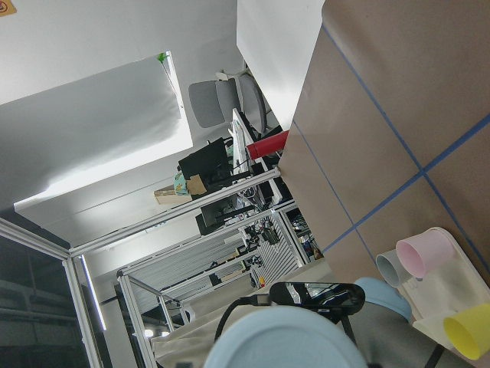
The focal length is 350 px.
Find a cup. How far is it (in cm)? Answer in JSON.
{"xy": [423, 252], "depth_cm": 63.5}
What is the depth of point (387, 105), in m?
0.699
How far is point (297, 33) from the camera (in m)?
1.146
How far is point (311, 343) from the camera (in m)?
0.231
